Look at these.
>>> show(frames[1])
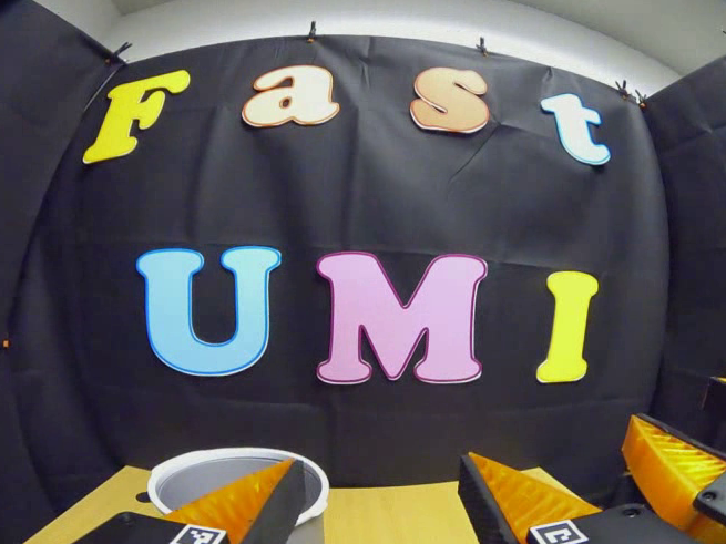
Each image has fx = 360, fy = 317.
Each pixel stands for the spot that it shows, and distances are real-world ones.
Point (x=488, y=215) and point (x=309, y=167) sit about 263 millimetres from each other.
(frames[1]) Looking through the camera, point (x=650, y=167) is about 498 millimetres away.
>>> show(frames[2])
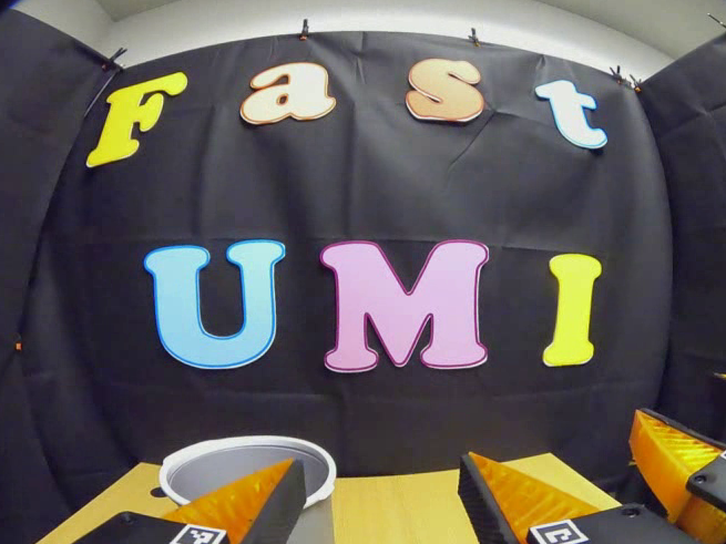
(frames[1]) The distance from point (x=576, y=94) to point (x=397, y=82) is 359 millimetres.
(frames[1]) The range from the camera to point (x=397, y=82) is 491 millimetres.
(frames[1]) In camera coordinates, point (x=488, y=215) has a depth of 487 millimetres.
